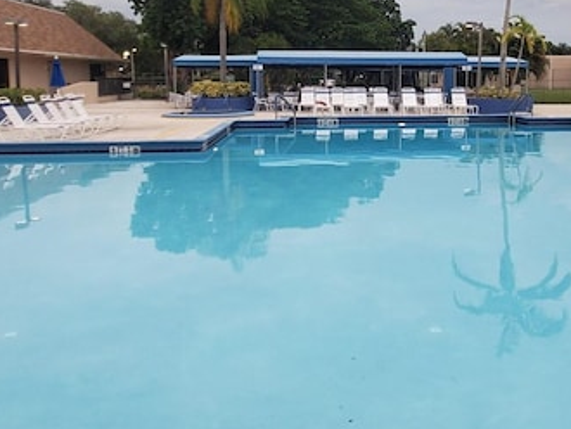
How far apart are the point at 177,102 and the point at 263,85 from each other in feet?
11.2

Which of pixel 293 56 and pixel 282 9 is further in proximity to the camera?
pixel 282 9

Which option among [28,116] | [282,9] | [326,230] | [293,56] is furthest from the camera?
[282,9]

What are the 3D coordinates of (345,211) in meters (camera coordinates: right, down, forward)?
(0.74, -0.04, 8.40)

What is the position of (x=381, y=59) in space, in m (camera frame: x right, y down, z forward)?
(3.29, -5.32, 23.06)

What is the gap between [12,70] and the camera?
27743 mm

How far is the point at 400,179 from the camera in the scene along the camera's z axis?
10.7m

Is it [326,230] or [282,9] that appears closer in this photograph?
[326,230]

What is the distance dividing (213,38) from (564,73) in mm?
23058

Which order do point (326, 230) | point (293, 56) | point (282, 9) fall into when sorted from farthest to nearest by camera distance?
point (282, 9) > point (293, 56) > point (326, 230)

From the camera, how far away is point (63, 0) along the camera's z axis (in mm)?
54773

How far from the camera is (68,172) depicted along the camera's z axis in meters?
11.8

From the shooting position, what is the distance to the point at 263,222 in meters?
7.94

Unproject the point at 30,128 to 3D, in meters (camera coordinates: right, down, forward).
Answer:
(-5.45, -1.86, 14.95)

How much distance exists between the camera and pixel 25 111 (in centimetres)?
1647

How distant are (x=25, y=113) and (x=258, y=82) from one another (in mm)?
9525

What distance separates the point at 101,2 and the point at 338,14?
21.2 meters

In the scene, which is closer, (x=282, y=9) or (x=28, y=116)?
(x=28, y=116)

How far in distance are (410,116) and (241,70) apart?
13463 mm

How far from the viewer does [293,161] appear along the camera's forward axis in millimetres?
12785

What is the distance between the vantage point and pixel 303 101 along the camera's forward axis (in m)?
20.7

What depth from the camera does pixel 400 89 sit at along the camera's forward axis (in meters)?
25.0

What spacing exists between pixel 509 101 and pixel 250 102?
8202 mm
